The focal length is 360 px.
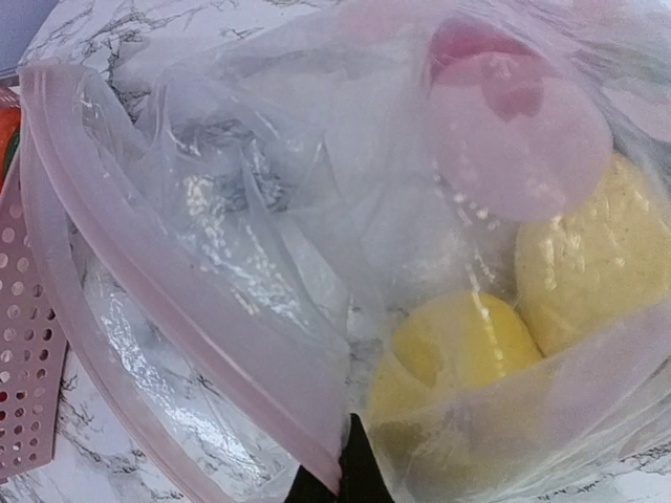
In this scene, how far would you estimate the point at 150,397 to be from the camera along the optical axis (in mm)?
181

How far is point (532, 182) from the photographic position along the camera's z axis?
151mm

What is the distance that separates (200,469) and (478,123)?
237 mm

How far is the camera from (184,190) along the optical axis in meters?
0.190

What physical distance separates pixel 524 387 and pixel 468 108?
0.136 m

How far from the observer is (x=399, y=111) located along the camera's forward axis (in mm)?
176

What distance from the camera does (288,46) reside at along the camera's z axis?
203 mm

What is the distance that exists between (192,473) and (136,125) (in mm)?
227

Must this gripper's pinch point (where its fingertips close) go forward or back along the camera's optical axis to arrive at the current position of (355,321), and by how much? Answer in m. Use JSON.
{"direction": "forward", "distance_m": 0.070}

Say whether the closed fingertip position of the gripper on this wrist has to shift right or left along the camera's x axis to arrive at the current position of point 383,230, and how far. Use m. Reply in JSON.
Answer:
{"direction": "right", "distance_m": 0.024}

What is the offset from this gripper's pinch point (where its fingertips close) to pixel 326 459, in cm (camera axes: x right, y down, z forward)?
(-0.3, -0.5, -2.4)

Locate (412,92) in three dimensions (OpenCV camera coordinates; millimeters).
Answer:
(45, -83, 177)

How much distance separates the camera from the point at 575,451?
0.404 feet

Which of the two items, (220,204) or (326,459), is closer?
(326,459)

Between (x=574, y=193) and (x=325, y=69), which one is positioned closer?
(x=574, y=193)

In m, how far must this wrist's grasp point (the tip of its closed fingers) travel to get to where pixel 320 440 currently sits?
0.020

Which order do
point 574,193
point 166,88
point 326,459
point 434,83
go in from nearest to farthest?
point 326,459 < point 574,193 < point 434,83 < point 166,88

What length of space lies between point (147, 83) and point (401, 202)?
0.213 m

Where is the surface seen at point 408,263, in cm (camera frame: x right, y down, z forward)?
(3.7, 0.7, 16.4)

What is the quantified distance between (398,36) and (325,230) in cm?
12.5

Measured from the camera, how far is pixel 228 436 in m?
0.166

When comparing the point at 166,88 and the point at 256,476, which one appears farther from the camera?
the point at 166,88

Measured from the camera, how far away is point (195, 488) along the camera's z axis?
0.529ft

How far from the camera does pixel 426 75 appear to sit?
177 mm

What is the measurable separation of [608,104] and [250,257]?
217 mm

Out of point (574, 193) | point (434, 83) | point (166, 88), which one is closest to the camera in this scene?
point (574, 193)

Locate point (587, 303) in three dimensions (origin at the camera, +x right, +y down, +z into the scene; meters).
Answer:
(0.115, 0.024, 0.130)
